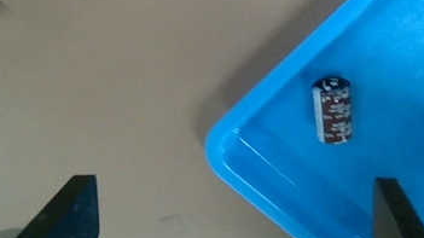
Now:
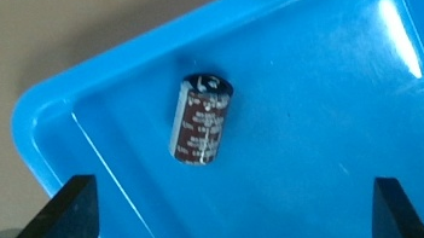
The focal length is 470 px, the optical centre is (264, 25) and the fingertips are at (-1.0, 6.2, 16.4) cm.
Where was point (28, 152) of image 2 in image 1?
[223, 173]
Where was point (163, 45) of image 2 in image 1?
[291, 70]
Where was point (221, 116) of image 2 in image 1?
[348, 103]
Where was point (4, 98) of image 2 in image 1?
[190, 144]
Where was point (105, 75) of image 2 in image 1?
[260, 102]
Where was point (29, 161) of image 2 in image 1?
[226, 179]
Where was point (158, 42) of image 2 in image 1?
[290, 68]
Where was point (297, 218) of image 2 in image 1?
out of view
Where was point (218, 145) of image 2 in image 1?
[352, 124]
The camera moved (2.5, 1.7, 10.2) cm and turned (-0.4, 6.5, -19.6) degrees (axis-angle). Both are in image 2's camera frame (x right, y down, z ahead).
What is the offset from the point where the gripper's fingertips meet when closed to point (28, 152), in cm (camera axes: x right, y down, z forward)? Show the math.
Match in image 1: (223, 173)
Lens distortion: small
Corrected for the turn = (223, 173) rotated by (0.4, -6.5, 19.6) degrees = (122, 141)
Shift in x = 122 - 28 = 94 px
Pixels from centre = 122 - 264 = -142 px
Depth = (focal length * move right - pixels from centre * move ahead) / shift = (470 * 2.5 - (-142) * 10.2) / 94 = (1175 - (-1448.4)) / 94 = 2623.4 / 94 = 27.9 cm
Right of the camera ≈ -14.1 cm
Down from the camera ≈ 7.7 cm
Offset = (right, down, depth) - fingertips = (-14.1, 7.7, 27.9) - (-1.0, 6.2, 16.4) = (-13.1, 1.5, 11.5) cm
Would the fingertips close on that exact spot? no
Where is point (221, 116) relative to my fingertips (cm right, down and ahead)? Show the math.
Match in image 1: (348, 103)
Lens distortion: small
Corrected for the turn = (348, 103) rotated by (0.4, -6.5, 19.6) degrees = (265, 113)
Shift in x = 265 - 221 = 44 px
Pixels from centre = 265 - 264 = 1 px
Depth = (focal length * move right - pixels from centre * move ahead) / shift = (470 * 2.5 - 1 * 10.2) / 44 = (1175 - 10.2) / 44 = 1164.8 / 44 = 26.5 cm
Right of the camera = (x - centre x) * depth / focal length = (221 - 264) * 26.5 / 470 = -2.4 cm
Down from the camera = (y - centre y) * depth / focal length = (116 - 25) * 26.5 / 470 = 5.1 cm
Offset = (right, down, depth) - fingertips = (-2.4, 5.1, 26.5) - (-1.0, 6.2, 16.4) = (-1.4, -1.1, 10.1) cm
Would the fingertips close on that exact spot? no
